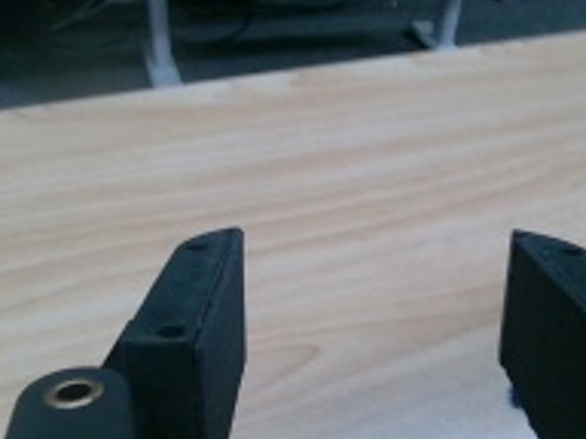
Tell me the distance from the camera to the spot at pixel (334,138). Answer in inches. Answer: around 12.1 in
Tell me the distance from the camera to the spot at pixel (10,102). Answer in inches. Answer: around 58.3 in
Tell me the distance from the camera to the spot at pixel (502,297). Answer in inches. Answer: around 9.3 in
Tell me the distance from the camera to the spot at pixel (114,211). Answer in inches. Answer: around 10.3 in
